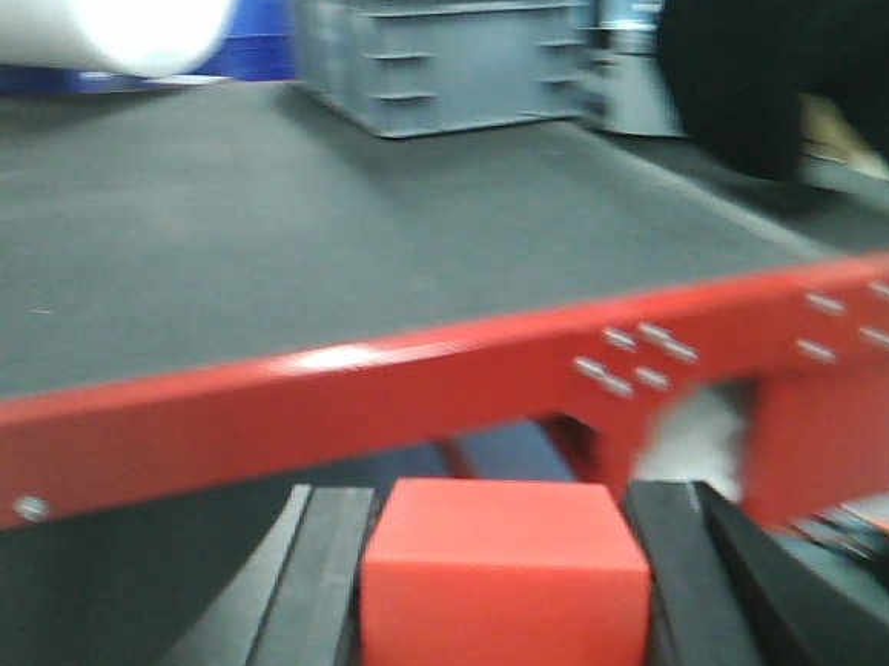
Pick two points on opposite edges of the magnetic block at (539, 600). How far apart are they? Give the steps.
True size ≈ 3.3 cm
Edges: (363, 600), (648, 600)
Size in the image = 648 − 363 = 285 px
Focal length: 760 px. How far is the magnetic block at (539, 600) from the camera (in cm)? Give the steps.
Depth = focal length × true size ÷ size in the image = 760 × 3.3 ÷ 285 = 8.8 cm
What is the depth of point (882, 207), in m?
1.10
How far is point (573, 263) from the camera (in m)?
0.81
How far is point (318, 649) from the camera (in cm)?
7.8
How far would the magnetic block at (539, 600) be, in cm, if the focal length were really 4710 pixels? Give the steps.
Depth = focal length × true size ÷ size in the image = 4710 × 3.3 ÷ 285 = 54.5 cm
